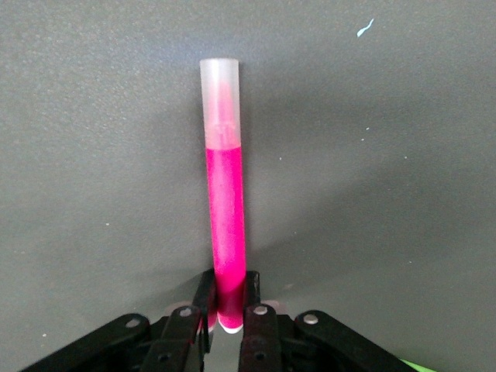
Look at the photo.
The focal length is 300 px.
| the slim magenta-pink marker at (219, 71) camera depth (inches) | 4.5 |
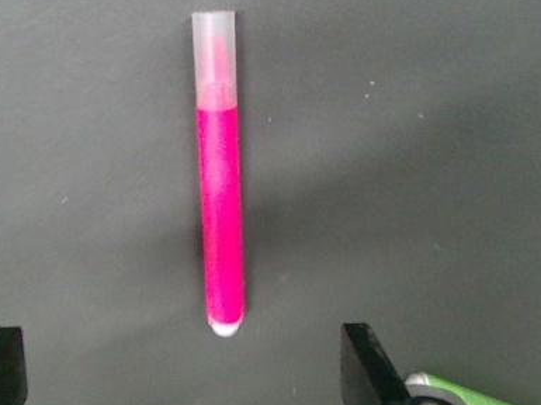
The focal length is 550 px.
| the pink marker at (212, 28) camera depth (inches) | 8.0 |
